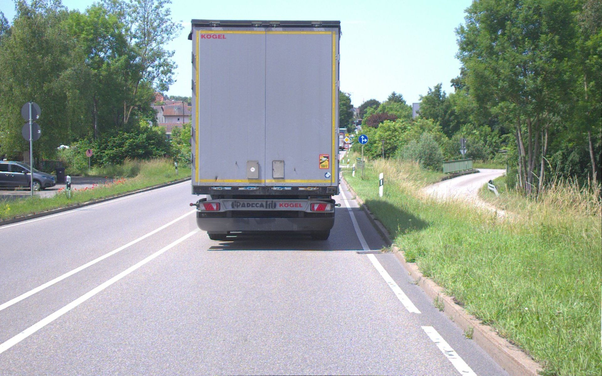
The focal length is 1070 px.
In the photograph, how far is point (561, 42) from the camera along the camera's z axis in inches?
2187

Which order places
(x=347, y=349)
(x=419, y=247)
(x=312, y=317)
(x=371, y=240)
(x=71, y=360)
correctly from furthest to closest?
(x=371, y=240) → (x=419, y=247) → (x=312, y=317) → (x=347, y=349) → (x=71, y=360)

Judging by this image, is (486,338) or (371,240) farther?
(371,240)

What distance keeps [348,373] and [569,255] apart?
6.11m

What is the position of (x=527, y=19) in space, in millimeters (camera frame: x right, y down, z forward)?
(11853, -8523, 55836)

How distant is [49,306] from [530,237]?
7461 millimetres

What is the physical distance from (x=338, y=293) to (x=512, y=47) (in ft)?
147

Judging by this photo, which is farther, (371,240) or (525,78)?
(525,78)

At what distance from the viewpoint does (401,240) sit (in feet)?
63.5

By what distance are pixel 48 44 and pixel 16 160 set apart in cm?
1152

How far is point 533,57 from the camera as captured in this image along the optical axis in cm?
5469

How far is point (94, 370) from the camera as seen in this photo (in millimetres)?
7935

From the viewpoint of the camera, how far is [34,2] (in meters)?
72.9

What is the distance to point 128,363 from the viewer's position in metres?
8.38

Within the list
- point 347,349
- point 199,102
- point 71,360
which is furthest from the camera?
point 199,102

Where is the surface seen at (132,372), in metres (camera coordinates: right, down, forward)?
(-1.23, 1.38, 7.92)

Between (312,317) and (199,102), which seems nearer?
(312,317)

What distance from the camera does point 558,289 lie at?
34.3 ft

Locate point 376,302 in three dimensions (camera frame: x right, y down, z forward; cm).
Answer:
(87, 131, 1204)

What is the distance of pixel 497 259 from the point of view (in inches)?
539

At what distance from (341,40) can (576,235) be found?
4935 mm

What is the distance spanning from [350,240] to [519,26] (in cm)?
3728

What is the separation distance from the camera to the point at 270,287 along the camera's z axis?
1328 centimetres
